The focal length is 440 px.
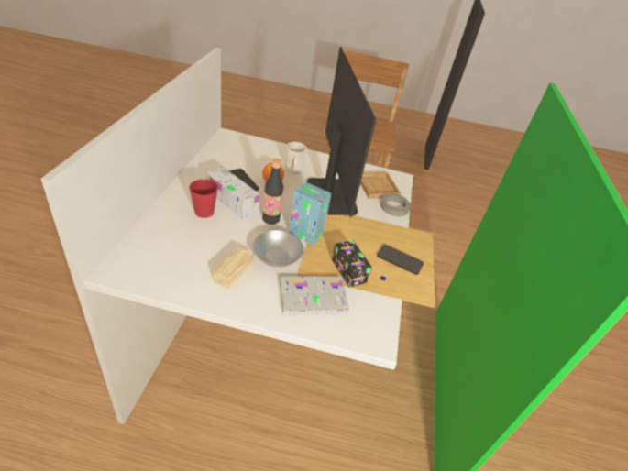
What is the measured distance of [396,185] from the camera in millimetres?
1715

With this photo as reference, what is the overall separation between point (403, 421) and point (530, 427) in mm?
576

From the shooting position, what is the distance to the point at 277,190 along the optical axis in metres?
1.38

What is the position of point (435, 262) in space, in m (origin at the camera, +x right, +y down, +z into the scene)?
(0.738, 0.163, 2.624)

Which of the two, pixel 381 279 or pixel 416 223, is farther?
pixel 416 223

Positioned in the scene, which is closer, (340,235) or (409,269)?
(409,269)

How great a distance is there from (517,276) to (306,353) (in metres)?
1.04

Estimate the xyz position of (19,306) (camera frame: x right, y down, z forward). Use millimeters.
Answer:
(-1313, 317, 2026)

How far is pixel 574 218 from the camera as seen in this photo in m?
1.10

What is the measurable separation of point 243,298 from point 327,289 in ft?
0.78

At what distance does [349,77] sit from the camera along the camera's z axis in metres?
1.38

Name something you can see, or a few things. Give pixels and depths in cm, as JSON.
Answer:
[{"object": "box", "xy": [351, 263], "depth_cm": 127.3}, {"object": "phone", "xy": [401, 259], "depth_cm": 141.0}, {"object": "tray", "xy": [378, 184], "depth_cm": 173.5}]

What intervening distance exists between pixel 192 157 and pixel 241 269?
2.086ft

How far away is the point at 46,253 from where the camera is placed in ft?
7.47

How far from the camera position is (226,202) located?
4.902 feet

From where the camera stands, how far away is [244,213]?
4.781ft

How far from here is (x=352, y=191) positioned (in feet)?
4.35

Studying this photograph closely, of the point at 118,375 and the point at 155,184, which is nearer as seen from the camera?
the point at 155,184
